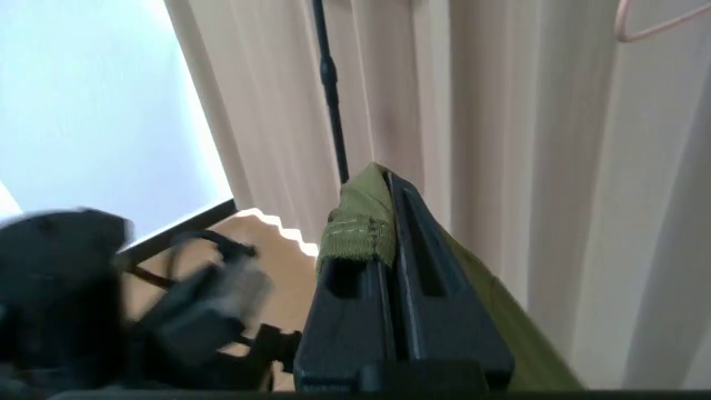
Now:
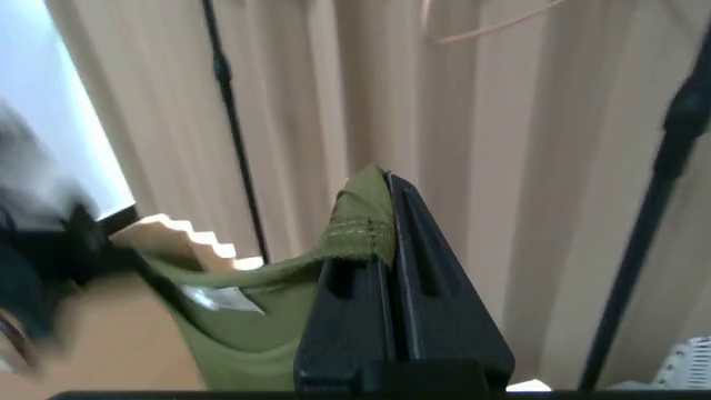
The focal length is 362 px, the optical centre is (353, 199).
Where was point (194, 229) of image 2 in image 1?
[283, 225]
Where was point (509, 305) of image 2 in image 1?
[632, 332]
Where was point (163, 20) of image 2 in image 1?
[271, 26]
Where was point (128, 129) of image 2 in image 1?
[231, 130]
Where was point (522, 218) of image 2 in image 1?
[660, 235]
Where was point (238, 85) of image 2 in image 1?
[338, 86]
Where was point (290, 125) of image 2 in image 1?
[392, 126]
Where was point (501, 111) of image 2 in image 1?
[644, 110]
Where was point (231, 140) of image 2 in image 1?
[328, 141]
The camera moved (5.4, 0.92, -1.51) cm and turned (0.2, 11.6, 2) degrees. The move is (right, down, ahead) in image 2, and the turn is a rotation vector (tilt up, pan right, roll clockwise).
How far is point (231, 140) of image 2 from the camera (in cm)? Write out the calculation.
Same point in image 1: (328, 141)
Lens distortion: small
Corrected for the turn = (328, 141) rotated by (-0.2, -11.6, -2) degrees = (250, 142)
Shift in x = 250 - 231 = 19 px
Pixels from centre = 250 - 353 = -103 px
Depth = (focal length · move right - pixels from centre · move ahead) / shift = (362 · 5.4 - (-103) · (-1.51)) / 19 = (1954.8 - 155.53) / 19 = 1799.27 / 19 = 94.7 cm
